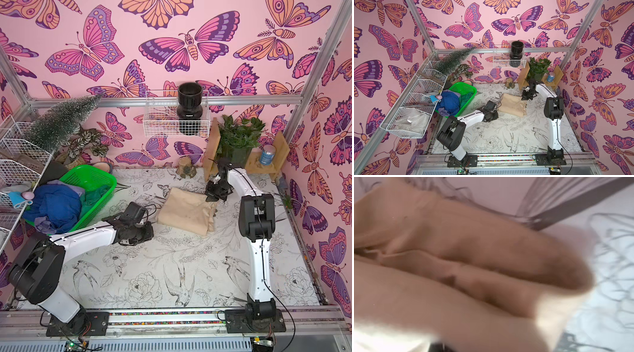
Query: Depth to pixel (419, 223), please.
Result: The camera is separated from pixel (419, 223) by 10.7 centimeters.
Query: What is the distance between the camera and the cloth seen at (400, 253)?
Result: The scene depth at the cloth seen at (400, 253) is 11.7 centimeters.
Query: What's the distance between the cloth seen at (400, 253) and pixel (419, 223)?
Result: distance from the cloth seen at (400, 253) to pixel (419, 223) is roughly 2.4 centimeters
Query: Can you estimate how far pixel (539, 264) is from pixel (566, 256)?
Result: Straight-line distance, pixel (566, 256) to pixel (539, 264): 1.2 centimeters.
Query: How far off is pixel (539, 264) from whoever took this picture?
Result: The distance between the lens and pixel (539, 264) is 10.7 centimeters.
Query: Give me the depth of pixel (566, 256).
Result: Seen from the camera, pixel (566, 256) lies at a depth of 10.3 centimeters.
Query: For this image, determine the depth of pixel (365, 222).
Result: Measured from the camera, pixel (365, 222) is 11.4 centimeters away.
